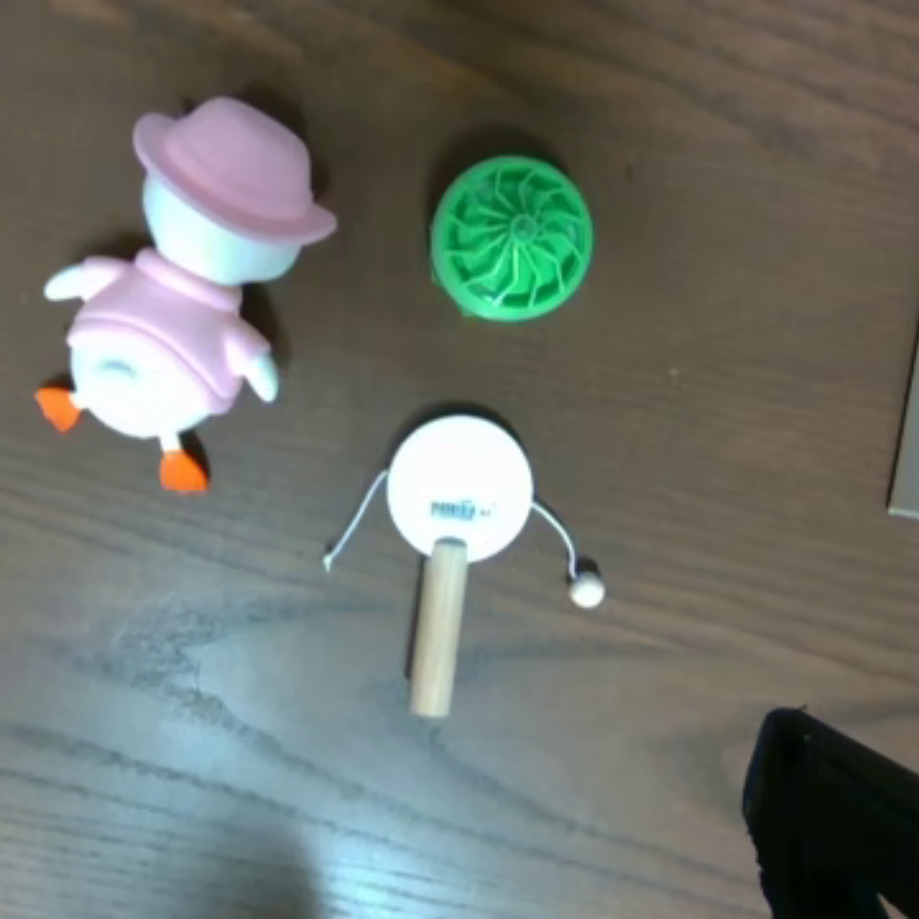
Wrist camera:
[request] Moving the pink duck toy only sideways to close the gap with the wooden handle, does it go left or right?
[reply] right
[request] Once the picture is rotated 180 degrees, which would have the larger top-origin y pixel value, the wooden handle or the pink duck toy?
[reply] the pink duck toy
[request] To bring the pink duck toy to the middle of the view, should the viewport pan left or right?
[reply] left
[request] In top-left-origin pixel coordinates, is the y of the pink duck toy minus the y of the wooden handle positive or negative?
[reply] negative
